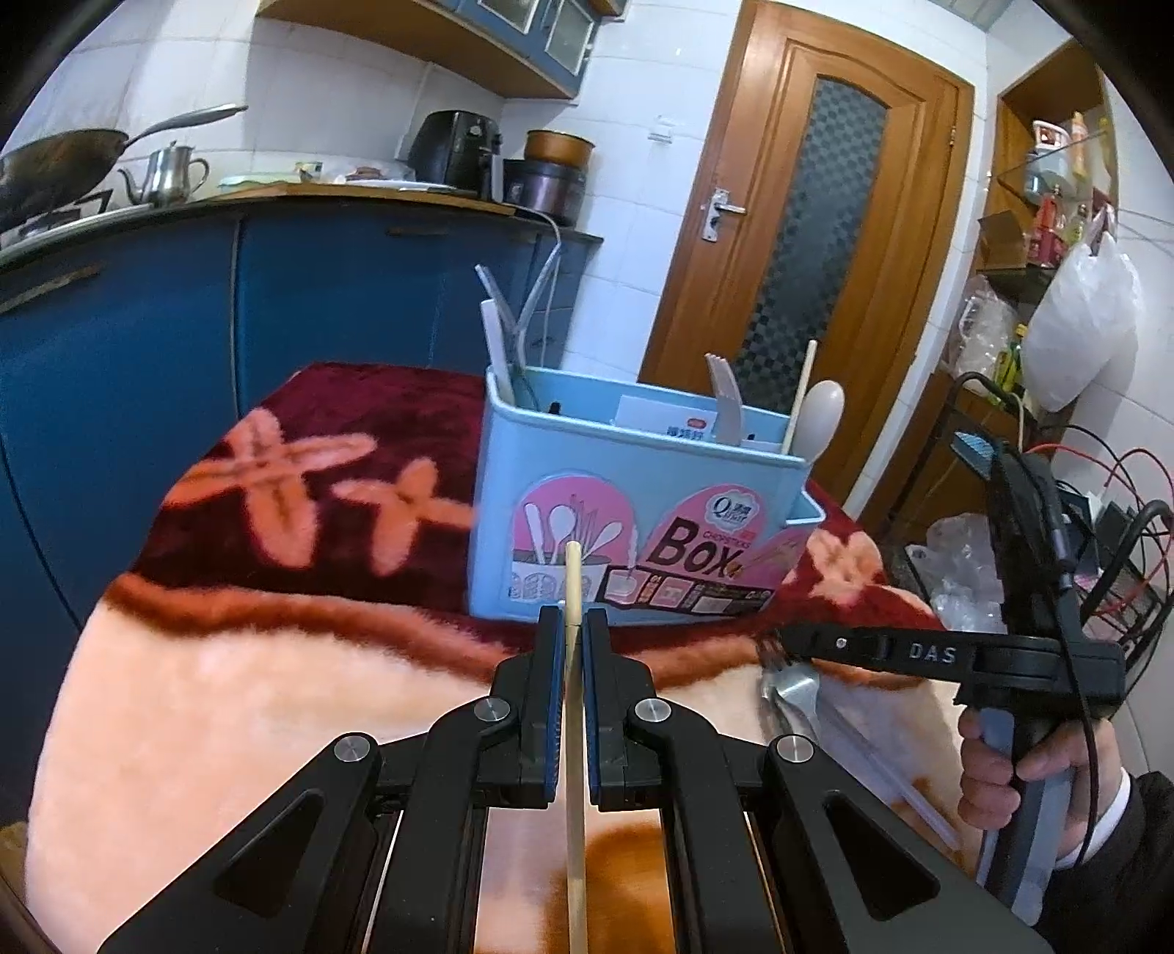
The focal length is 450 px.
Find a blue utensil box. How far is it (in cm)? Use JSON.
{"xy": [687, 528], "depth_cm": 20.0}
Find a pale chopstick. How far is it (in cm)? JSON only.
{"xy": [800, 392], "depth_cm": 25.0}
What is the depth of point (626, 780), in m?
0.065
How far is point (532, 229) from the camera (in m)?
1.033
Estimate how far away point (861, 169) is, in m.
0.909
